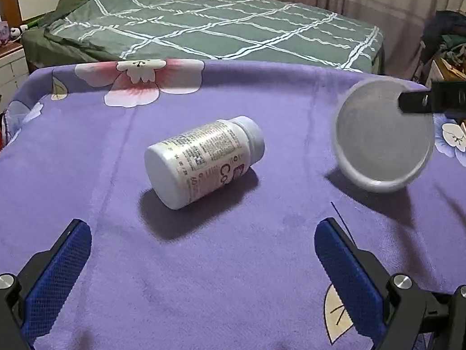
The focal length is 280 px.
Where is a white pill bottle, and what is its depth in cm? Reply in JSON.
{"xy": [202, 161], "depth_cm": 17.7}
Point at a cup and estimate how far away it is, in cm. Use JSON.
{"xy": [382, 143], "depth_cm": 19.1}
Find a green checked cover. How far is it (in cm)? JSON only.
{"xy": [211, 26], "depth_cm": 125.9}
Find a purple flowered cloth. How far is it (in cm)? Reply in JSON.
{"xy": [156, 301], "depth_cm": 14.1}
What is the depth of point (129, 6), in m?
1.679
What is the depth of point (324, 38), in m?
1.160
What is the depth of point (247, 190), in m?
0.212
